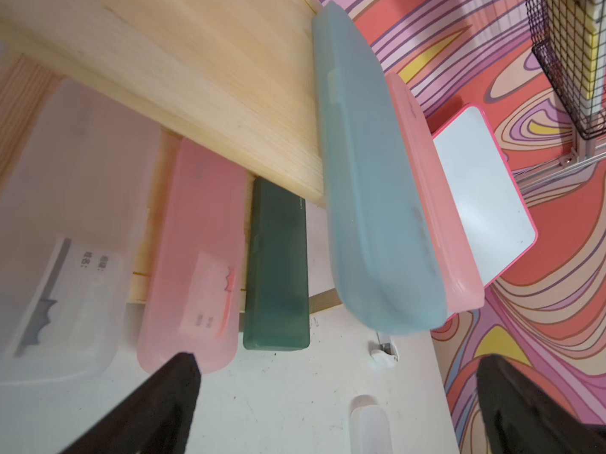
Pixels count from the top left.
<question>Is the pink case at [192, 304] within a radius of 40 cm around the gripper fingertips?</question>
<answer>Yes</answer>
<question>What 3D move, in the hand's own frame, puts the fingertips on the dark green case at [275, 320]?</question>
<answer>6.7 cm to the left, 13.7 cm down and 14.8 cm forward</answer>
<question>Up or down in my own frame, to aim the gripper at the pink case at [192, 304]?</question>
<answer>Down</answer>
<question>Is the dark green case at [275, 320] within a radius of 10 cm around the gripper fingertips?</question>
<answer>No</answer>
